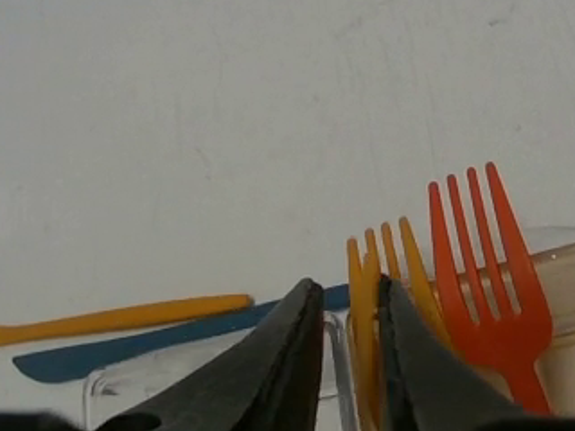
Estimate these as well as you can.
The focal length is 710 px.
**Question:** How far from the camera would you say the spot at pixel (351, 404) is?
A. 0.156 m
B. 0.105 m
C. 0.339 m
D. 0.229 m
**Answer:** D

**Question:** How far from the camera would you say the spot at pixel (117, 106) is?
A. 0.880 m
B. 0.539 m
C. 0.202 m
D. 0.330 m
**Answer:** D

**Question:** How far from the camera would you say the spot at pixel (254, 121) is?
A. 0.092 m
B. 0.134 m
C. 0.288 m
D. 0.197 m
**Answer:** C

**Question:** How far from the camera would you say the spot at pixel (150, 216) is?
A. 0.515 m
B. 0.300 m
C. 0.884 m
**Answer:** B

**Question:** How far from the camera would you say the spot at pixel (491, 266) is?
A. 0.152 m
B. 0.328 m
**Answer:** A

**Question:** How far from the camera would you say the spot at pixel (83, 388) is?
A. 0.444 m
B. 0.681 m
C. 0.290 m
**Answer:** C

